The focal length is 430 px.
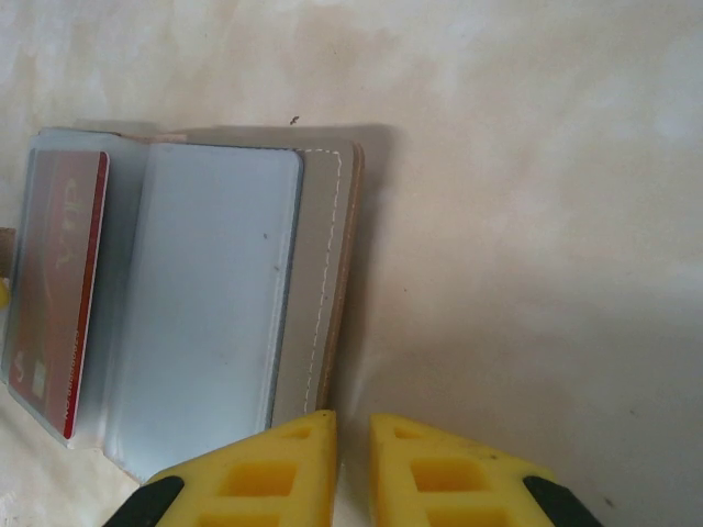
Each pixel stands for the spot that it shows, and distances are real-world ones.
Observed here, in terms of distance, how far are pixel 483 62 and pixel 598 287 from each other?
0.158 ft

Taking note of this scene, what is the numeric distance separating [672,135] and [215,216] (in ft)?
0.300

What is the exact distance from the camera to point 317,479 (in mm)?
64

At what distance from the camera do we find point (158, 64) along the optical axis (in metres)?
0.139

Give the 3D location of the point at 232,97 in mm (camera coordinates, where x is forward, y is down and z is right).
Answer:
(121, -48, -33)

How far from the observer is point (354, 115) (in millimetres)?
100

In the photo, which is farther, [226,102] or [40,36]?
[40,36]

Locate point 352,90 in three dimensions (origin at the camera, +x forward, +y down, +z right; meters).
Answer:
(0.100, -0.041, 0.000)

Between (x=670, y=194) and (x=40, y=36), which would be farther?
(x=40, y=36)

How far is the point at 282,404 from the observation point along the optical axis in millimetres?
94

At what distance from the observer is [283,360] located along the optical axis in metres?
0.093

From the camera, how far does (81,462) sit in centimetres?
15.1

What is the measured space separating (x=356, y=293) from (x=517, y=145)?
4.5cm

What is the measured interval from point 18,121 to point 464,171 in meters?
0.205

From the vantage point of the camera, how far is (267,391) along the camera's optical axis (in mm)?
95

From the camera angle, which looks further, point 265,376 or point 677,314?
point 265,376

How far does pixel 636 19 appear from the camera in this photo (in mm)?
72

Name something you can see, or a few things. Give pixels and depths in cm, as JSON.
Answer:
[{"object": "card holder", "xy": [324, 273], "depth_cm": 8.9}]
